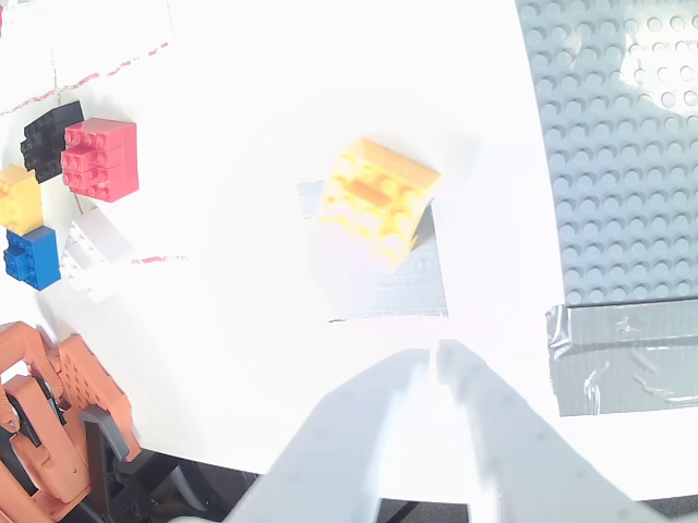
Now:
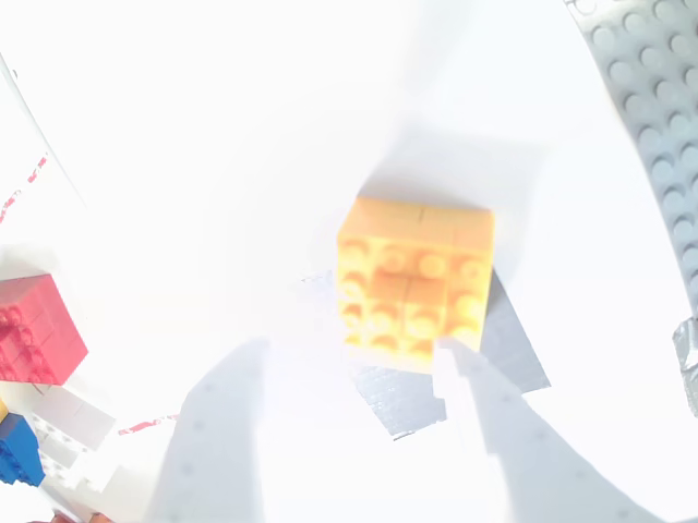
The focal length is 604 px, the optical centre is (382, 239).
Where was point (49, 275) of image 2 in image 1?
[135, 124]
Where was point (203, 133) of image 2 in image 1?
[282, 65]
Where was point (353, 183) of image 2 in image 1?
[363, 127]
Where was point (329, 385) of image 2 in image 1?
[300, 262]
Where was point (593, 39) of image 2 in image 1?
[537, 85]
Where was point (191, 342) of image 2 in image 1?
[218, 202]
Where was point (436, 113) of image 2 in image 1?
[426, 101]
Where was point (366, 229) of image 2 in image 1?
[357, 153]
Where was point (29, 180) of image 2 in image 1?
[149, 53]
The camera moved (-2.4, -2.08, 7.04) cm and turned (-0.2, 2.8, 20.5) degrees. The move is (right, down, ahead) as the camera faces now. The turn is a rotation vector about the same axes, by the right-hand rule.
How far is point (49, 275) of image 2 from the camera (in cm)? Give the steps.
In image 1: (135, 124)
Lens distortion: too large to triangulate
Estimated depth ≈ 17.3 cm
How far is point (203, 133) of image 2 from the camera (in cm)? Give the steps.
In image 1: (282, 65)
Lens distortion: too large to triangulate
Estimated depth ≈ 14.0 cm
